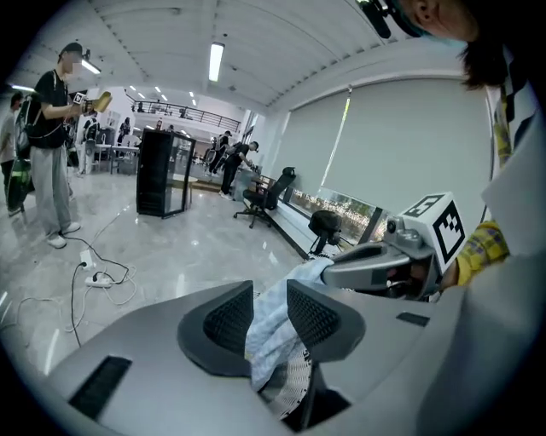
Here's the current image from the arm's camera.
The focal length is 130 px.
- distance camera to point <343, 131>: 1.40 m
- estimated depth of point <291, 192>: 2.50 m
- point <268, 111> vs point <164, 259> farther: point <268, 111>
